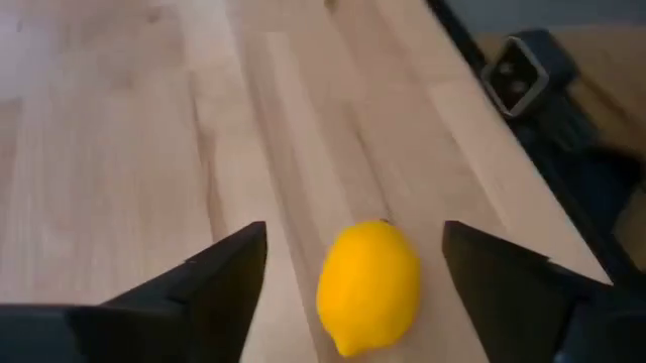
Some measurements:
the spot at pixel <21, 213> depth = 231mm
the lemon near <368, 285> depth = 155mm
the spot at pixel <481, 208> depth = 221mm
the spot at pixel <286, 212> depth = 224mm
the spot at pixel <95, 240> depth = 220mm
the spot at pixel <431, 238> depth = 213mm
